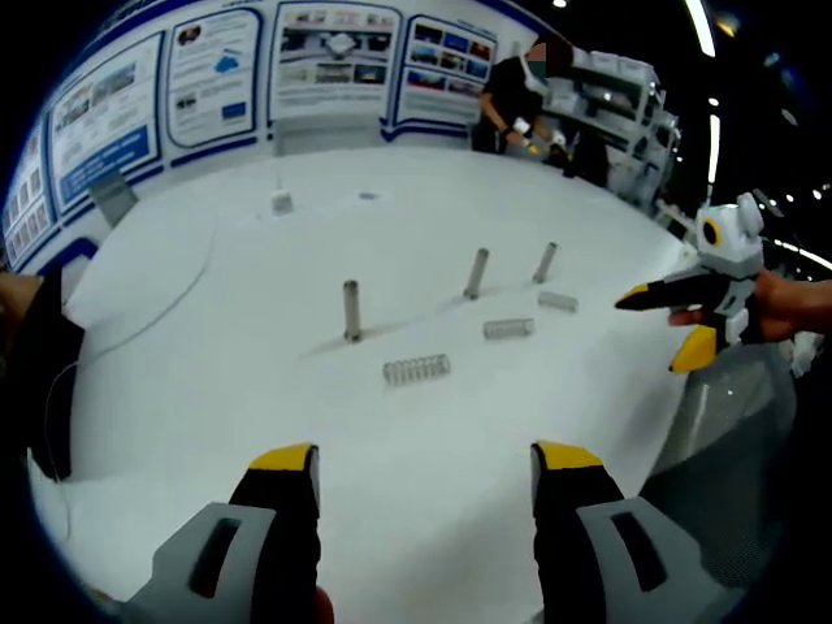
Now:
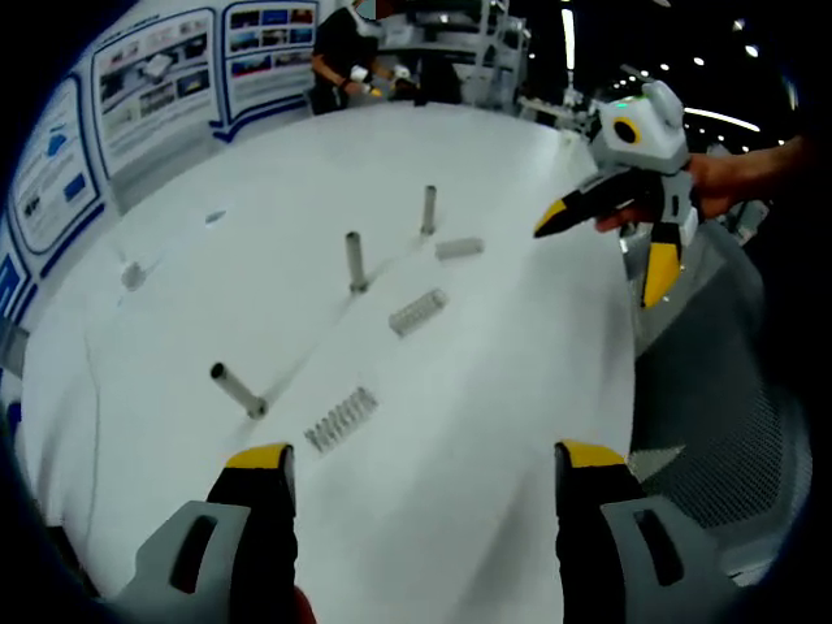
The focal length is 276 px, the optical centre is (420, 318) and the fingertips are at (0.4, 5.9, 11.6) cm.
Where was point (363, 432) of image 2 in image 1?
[429, 387]
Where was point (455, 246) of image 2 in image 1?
[555, 298]
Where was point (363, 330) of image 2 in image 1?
[460, 324]
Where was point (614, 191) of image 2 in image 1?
[691, 289]
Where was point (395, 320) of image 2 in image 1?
[488, 327]
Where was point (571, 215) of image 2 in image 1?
[650, 299]
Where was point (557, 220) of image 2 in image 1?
[636, 298]
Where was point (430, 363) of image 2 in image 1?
[500, 367]
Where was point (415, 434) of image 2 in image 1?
[465, 407]
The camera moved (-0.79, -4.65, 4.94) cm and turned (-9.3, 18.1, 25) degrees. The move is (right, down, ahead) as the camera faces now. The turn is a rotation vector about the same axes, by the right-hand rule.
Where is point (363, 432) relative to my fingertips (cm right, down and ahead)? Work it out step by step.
Same point in image 1: (429, 387)
Lens distortion: too large to triangulate
Depth ~ 16.7 cm
Right of the camera ~ -3.8 cm
Down from the camera ~ 7.5 cm
Offset = (right, down, depth) - fingertips = (-3.8, 7.5, 16.7) - (0.4, 5.9, 11.6) = (-4.2, 1.6, 5.1) cm
Between the fingers? no
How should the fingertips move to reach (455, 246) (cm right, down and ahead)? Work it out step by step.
Same point in image 1: (555, 298)
Lens distortion: too large to triangulate
Depth ~ 28.3 cm
Right of the camera ~ 3.7 cm
Down from the camera ~ -7.6 cm
Offset = (right, down, depth) - fingertips = (3.7, -7.6, 28.3) - (0.4, 5.9, 11.6) = (3.3, -13.5, 16.7) cm
Between the fingers? no
